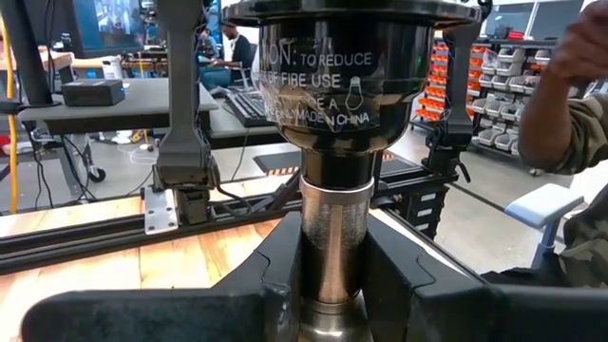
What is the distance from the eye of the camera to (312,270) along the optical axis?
85 mm

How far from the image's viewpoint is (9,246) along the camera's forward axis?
395mm

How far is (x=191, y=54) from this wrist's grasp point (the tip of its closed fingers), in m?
0.344

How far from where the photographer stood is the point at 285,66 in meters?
0.066

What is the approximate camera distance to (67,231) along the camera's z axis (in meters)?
0.423

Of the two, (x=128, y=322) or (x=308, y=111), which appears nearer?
(x=128, y=322)

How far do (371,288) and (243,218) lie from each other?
0.434m

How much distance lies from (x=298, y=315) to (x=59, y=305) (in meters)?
0.054

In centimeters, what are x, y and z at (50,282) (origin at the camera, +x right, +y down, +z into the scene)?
(-30.4, 13.0, 36.1)

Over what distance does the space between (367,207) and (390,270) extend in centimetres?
2.0

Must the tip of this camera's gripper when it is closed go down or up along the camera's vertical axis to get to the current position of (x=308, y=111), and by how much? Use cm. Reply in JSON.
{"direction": "up", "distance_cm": 3.3}

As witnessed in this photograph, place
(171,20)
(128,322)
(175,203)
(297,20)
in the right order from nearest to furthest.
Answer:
(128,322) < (297,20) < (171,20) < (175,203)

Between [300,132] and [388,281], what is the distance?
3.9cm

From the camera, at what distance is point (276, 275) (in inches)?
2.47

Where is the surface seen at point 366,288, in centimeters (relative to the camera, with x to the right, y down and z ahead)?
(1.6, 3.2, 8.4)

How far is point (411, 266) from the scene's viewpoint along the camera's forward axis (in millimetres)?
66

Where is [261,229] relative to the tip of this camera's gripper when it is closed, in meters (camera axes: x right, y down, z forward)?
(-0.082, 0.070, 0.383)

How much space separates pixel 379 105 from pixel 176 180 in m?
0.394

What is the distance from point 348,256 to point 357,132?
35 millimetres

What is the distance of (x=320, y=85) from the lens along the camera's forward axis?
0.213 ft

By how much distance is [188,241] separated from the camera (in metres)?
0.446

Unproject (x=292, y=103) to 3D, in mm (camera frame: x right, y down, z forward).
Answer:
(-3, -16, 68)

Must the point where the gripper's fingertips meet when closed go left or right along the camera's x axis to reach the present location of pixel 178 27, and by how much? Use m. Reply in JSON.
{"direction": "left", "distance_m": 0.160}

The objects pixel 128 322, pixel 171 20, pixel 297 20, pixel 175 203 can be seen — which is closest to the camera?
pixel 128 322

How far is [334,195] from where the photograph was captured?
7.7 centimetres

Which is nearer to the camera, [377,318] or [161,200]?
[377,318]
